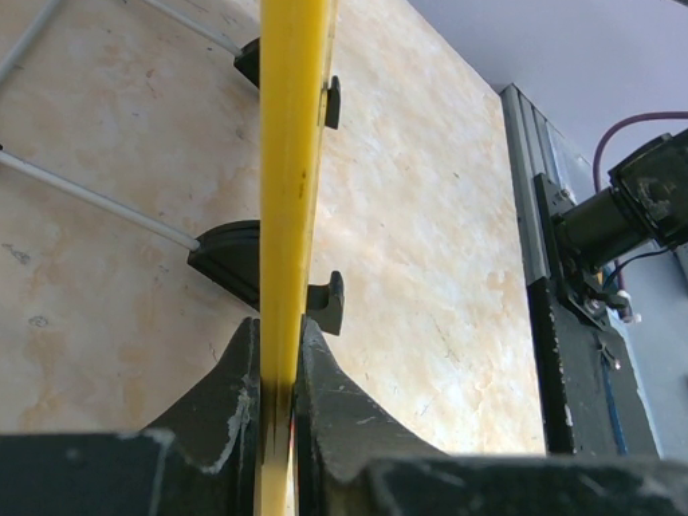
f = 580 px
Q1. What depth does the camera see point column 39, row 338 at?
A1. 17.8 cm

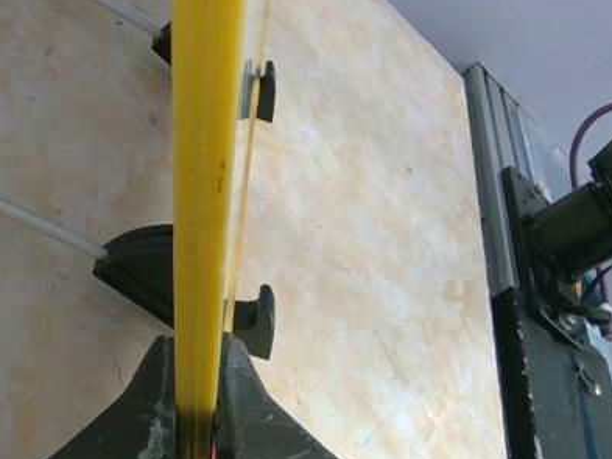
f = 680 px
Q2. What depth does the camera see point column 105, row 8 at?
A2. 34.1 cm

